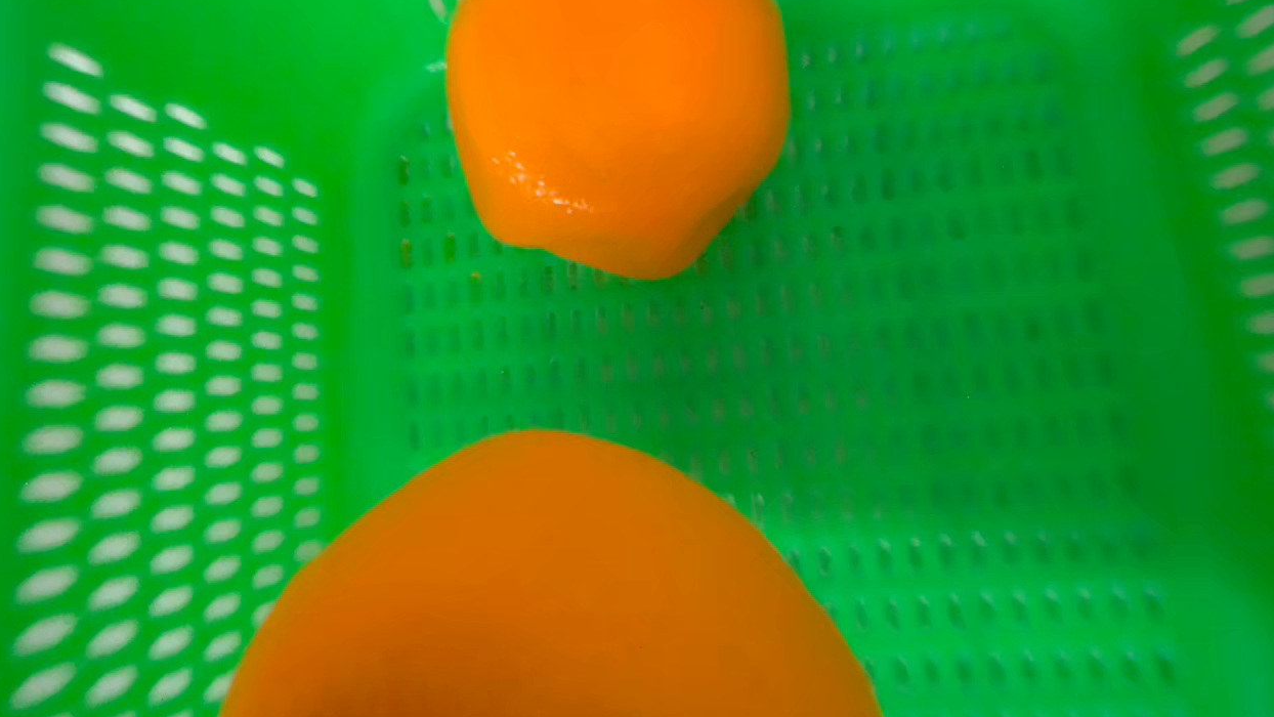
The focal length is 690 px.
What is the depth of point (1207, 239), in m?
0.15
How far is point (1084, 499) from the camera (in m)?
0.15
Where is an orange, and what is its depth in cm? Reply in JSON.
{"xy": [619, 95], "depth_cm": 13.4}
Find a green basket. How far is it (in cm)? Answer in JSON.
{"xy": [1076, 360], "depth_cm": 15.8}
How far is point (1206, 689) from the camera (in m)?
0.14
